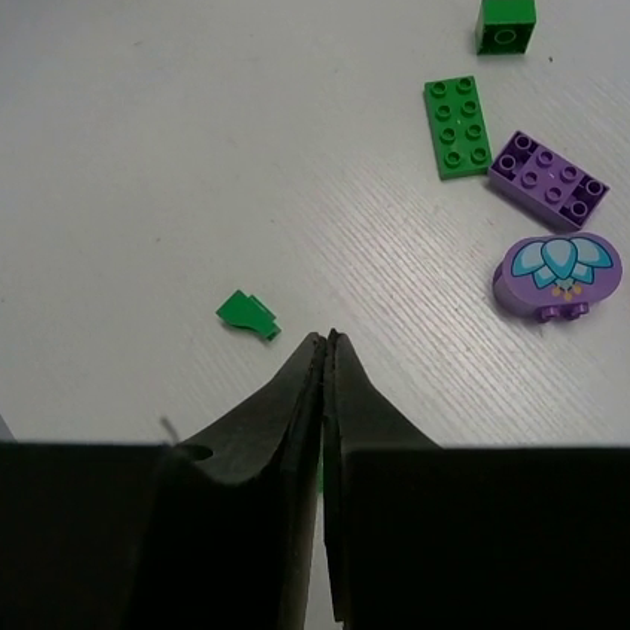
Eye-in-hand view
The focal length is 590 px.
Turn this photo upside down. Is the gripper then to the right or left of the green wedge? Answer in JSON. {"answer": "left"}
Which has fewer pixel columns between it and the image's left edge: the green wedge or the purple brick at x=548, y=179? Answer in JSON. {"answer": "the green wedge"}
Suppose the image is rotated 180 degrees. Which of the purple brick at x=548, y=179 or the green wedge would end up nearer the bottom edge? Answer in JSON. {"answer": "the purple brick"}
If fog creeps into the image from the top edge, which of the purple brick at x=548, y=179 or the green wedge is swallowed first? Answer in JSON. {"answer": "the purple brick"}
